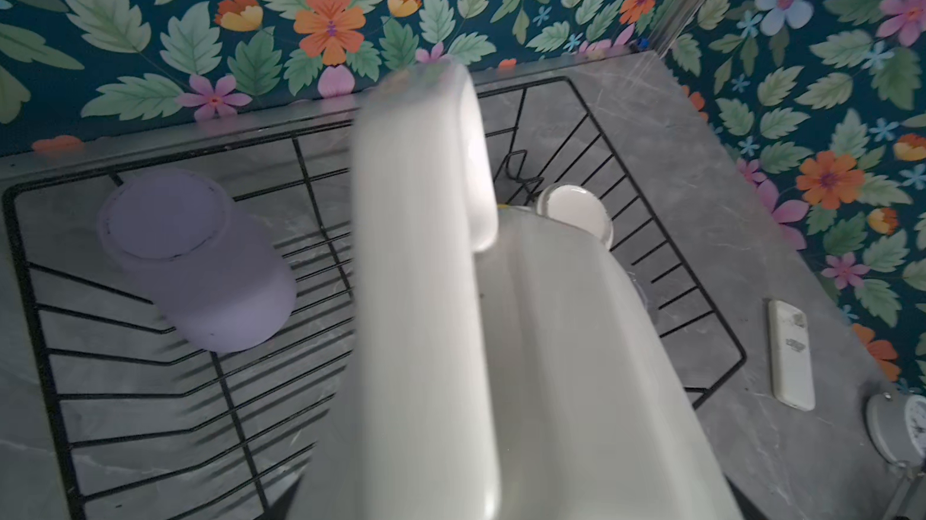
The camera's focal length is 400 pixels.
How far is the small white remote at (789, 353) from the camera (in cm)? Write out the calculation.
Actual size ≈ 13.3 cm
Opposite edges: (784, 302), (795, 407)
Size in the image = √((795 - 784)² + (407 - 302)²) = 106 px
Distance = focal length · actual size / size in the image = 400 · 13.3 / 106 = 50.2 cm
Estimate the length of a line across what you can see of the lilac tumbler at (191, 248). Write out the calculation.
Actual size ≈ 14.1 cm
Opposite edges: (129, 181), (272, 336)
Size in the image = √((272 - 129)² + (336 - 181)²) = 211 px
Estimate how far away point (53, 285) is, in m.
0.316
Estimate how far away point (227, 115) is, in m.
0.433
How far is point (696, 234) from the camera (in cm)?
57.9
